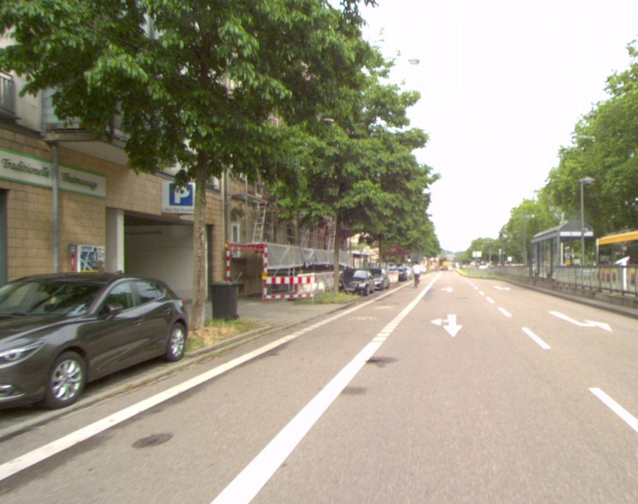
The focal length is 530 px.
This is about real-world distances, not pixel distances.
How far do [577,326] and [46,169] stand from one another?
13031 mm

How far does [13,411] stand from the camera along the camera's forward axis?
6038 millimetres

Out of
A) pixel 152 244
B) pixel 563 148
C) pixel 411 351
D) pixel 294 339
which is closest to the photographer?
pixel 411 351

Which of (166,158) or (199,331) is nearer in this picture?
(199,331)

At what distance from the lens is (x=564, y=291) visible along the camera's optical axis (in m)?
21.8

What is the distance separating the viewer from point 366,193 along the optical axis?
2185 cm

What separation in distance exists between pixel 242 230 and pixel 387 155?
7.32 metres

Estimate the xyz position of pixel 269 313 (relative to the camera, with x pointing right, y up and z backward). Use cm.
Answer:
(-140, -206, -1847)

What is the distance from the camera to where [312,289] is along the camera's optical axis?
24487 mm

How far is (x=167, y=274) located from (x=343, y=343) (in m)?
12.8

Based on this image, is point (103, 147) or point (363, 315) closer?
point (103, 147)

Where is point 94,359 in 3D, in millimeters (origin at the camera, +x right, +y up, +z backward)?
(-2584, -1316, -7275)

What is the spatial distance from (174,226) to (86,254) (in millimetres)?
7921

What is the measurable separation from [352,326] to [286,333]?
1840 millimetres

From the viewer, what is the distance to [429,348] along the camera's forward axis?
33.8 feet

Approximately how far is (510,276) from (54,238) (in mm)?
37851

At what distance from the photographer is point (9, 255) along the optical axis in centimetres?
1279

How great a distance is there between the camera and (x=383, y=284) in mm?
32590

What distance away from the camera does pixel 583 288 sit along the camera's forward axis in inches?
747

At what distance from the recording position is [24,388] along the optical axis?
6.10 m

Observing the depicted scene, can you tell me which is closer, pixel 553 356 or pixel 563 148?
pixel 553 356

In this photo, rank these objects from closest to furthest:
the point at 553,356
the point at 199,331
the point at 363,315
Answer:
the point at 553,356 → the point at 199,331 → the point at 363,315

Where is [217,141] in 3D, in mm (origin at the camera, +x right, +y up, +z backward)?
(-1762, 2114, -11032)
